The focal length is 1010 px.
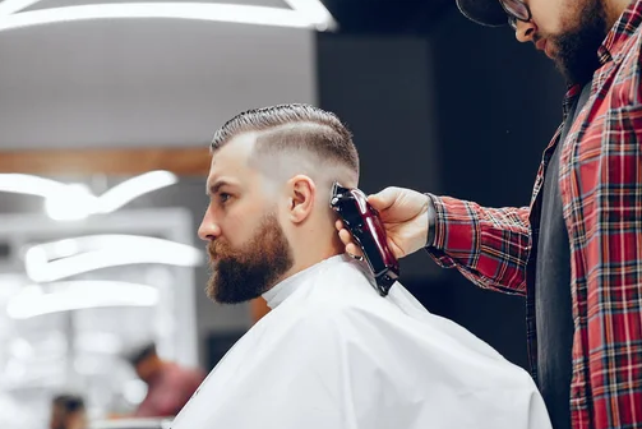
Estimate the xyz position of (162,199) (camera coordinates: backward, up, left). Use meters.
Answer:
(-9.26, 0.13, 1.45)

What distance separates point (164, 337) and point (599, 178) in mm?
9580

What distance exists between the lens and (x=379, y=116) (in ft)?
14.4

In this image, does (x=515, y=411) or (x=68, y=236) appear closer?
(x=515, y=411)

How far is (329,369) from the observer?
1626 millimetres

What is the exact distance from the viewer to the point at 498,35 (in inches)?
126

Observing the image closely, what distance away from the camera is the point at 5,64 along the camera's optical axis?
4.94m

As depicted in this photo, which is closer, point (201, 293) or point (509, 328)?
point (509, 328)

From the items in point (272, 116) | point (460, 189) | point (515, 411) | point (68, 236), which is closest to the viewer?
point (515, 411)

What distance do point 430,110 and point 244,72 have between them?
1213 mm

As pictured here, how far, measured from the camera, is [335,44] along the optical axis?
4.86m

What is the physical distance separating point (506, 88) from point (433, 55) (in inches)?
38.5

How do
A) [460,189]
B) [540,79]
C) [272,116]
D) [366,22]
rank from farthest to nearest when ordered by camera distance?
[366,22]
[460,189]
[540,79]
[272,116]

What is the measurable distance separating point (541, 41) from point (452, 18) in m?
2.09

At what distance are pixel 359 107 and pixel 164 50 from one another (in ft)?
3.72

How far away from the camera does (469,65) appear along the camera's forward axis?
3736mm

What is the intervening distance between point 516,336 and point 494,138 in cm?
67

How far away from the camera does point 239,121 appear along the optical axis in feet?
6.77

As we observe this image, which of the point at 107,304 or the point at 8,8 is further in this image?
the point at 107,304

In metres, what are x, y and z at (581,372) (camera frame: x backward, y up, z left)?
(-1.57, -0.24, -0.40)

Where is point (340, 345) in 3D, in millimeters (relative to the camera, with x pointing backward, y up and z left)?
(-1647, -212, -31)

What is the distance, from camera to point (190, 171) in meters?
5.04

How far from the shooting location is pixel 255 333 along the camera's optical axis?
5.81 feet
